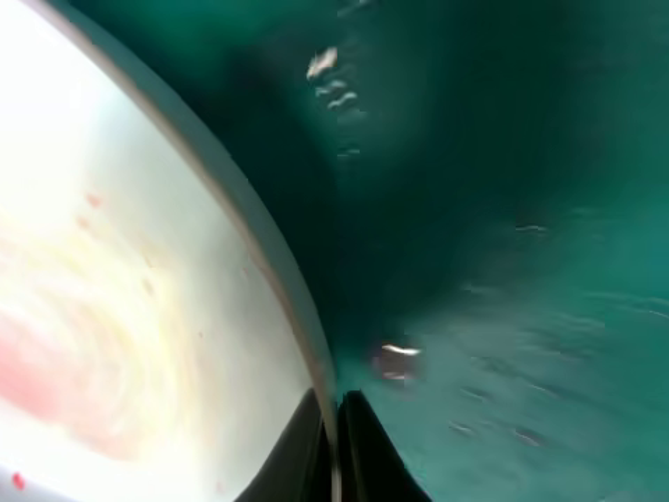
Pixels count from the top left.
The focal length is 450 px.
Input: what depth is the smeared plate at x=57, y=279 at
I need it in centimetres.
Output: It's about 10.9 cm away.
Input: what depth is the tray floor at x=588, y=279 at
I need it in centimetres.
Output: It's about 8.8 cm away.
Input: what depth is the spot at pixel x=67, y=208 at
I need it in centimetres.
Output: It's about 9.9 cm away.
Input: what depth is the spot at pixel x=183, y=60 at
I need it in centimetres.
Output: It's about 8.6 cm away.
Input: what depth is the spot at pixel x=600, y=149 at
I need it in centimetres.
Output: It's about 7.7 cm away.
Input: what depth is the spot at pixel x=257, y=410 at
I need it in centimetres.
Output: It's about 10.6 cm away.
